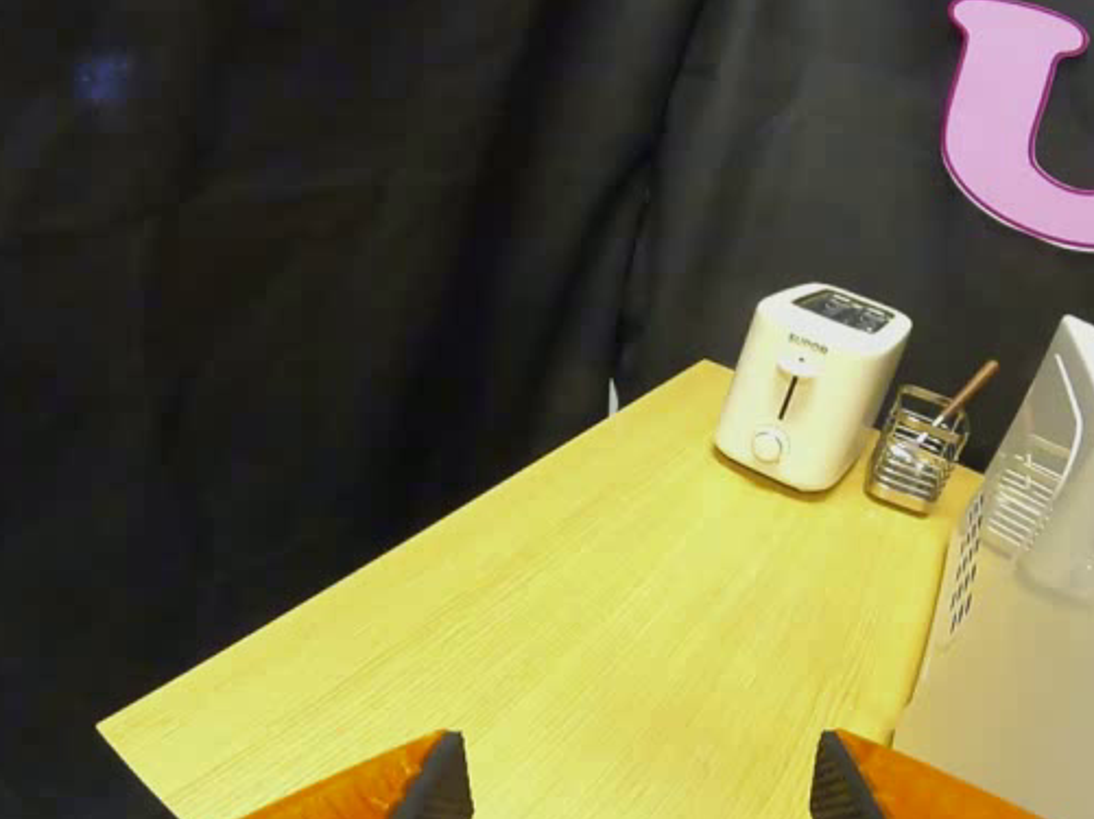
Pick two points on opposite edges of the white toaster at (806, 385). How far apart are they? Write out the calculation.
True size ≈ 13.1 cm
Edges: (738, 359), (874, 411)
Size in the image = √((874 − 738)² + (411 − 359)²) = 146 px
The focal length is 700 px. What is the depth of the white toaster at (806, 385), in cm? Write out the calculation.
Distance = focal length × true size ÷ size in the image = 700 × 13.1 ÷ 146 = 62.8 cm
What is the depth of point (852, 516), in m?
0.607
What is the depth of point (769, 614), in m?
0.465
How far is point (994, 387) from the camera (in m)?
0.748
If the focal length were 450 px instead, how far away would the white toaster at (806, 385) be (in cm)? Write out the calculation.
Distance = focal length × true size ÷ size in the image = 450 × 13.1 ÷ 146 = 40.4 cm
